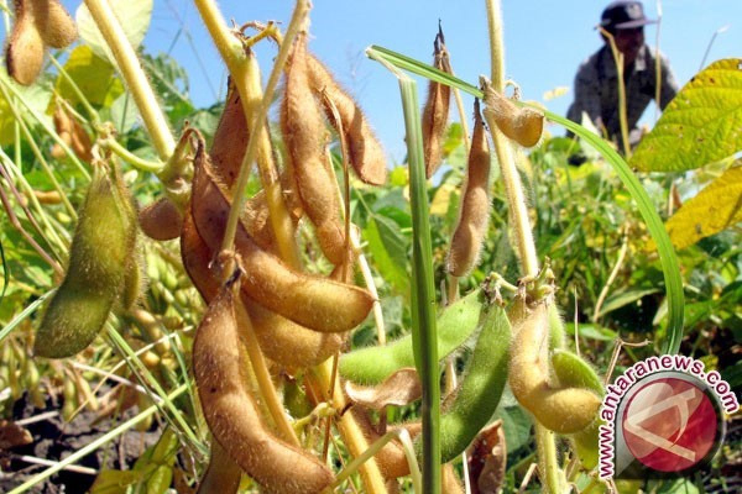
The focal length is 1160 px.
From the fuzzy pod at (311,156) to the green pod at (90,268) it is 53 mm.
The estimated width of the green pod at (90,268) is 12 mm.
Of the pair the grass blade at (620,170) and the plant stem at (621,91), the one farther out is the plant stem.
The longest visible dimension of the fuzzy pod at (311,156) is 48 mm.
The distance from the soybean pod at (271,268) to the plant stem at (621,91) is 431 mm.
